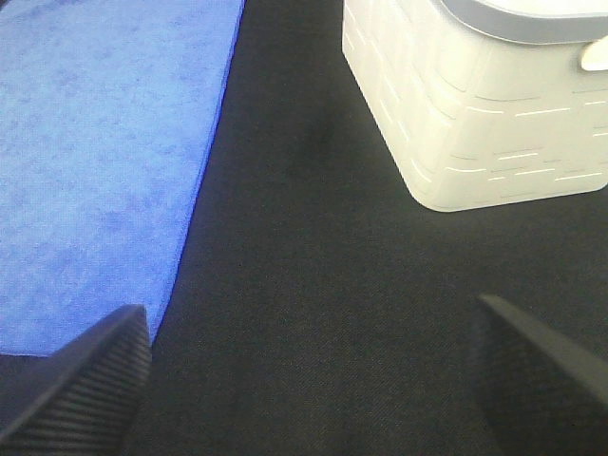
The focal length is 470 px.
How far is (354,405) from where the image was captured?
1.078 ft

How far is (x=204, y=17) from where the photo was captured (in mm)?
645

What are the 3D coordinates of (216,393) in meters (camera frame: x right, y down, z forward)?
(-0.061, 0.126, 0.332)

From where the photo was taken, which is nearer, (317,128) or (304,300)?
(304,300)

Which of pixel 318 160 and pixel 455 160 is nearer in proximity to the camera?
pixel 455 160

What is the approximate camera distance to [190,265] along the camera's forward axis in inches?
15.64

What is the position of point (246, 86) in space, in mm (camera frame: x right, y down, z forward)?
(-67, -145, 553)

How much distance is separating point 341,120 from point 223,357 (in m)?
0.286

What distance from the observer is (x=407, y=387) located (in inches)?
13.27

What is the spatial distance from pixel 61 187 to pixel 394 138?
1.050ft

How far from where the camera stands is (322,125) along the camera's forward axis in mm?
513

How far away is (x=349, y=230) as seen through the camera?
1.390ft

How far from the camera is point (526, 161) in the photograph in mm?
382

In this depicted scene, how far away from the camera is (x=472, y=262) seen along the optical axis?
404mm

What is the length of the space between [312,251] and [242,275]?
0.063 metres

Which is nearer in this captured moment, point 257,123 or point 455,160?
point 455,160

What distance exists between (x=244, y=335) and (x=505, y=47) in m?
0.262

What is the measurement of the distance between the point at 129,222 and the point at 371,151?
24.5cm

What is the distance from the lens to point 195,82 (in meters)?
0.556

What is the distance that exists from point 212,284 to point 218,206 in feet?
0.270

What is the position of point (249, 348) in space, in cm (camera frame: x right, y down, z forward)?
(-4.1, 10.1, 35.3)
